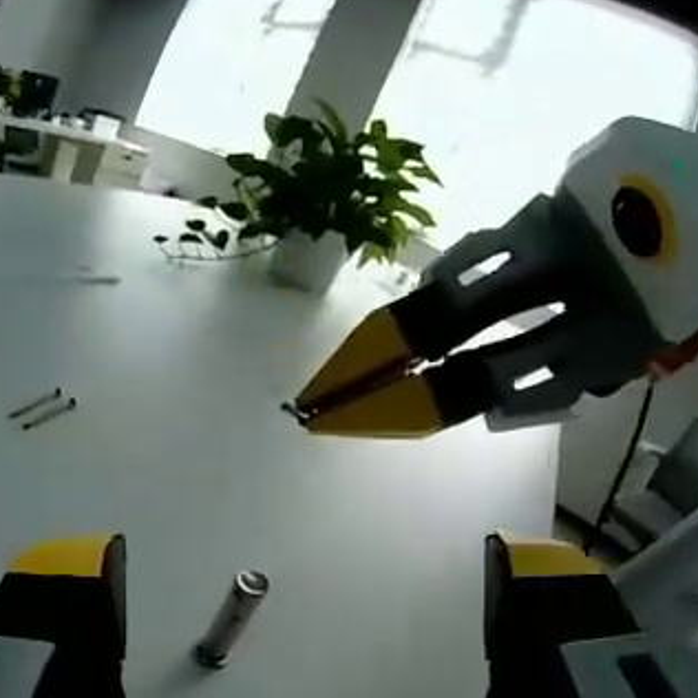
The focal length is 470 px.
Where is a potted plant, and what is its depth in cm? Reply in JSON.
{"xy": [328, 193], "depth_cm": 81.1}
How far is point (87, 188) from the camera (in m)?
1.027
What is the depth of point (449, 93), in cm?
224.3
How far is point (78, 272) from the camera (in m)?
0.533
